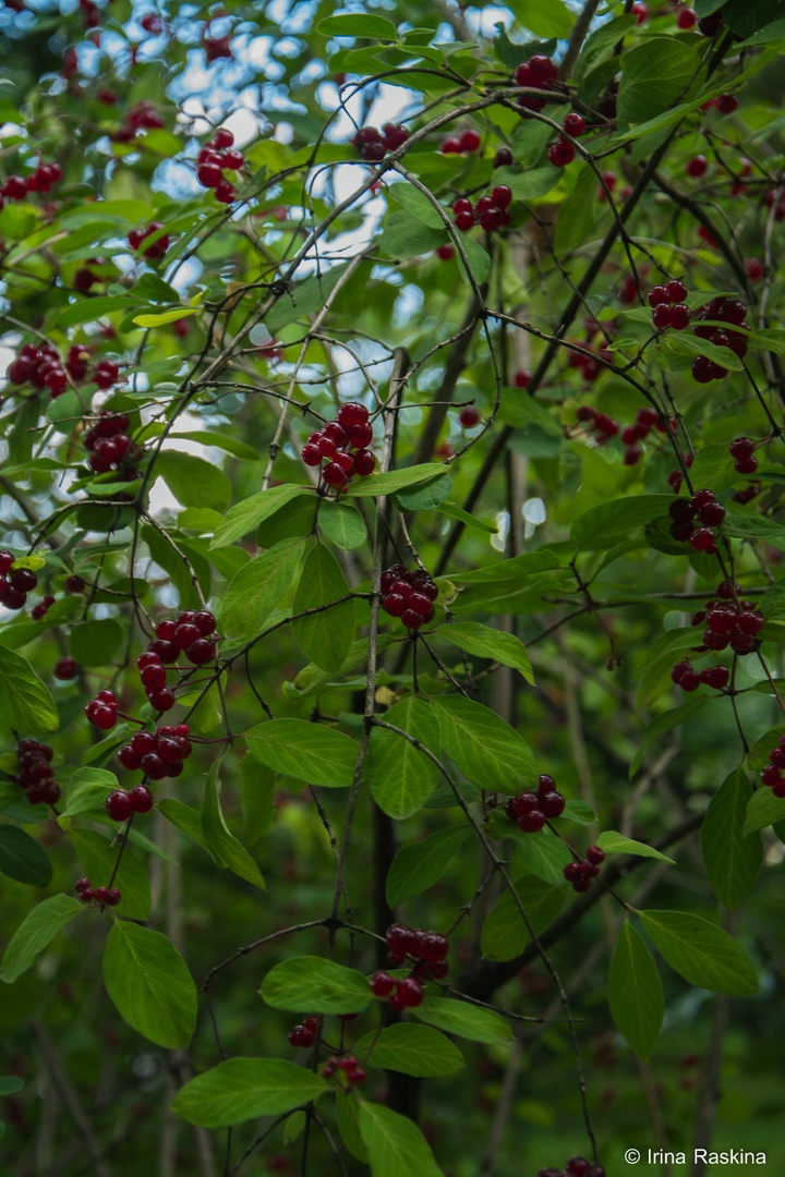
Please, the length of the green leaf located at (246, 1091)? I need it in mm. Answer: I'd put the green leaf located at (246, 1091) at 50 mm.
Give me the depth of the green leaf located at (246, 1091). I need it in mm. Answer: That's 500 mm.
